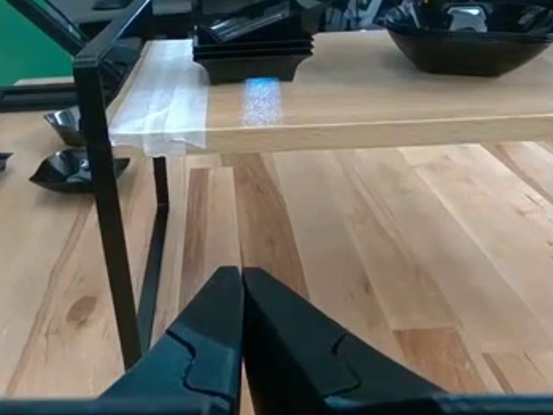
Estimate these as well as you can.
Compare pixel 463,83 with pixel 396,194: which one is closer to the camera? -> pixel 463,83
Please tell me whether pixel 224,81 or pixel 112,46 is farther from the camera. -> pixel 224,81
Depth check: which is nearer the camera, pixel 390,139 or pixel 541,252? -> pixel 390,139
For this image, is pixel 64,234 less than 40 in away from the camera? -> yes
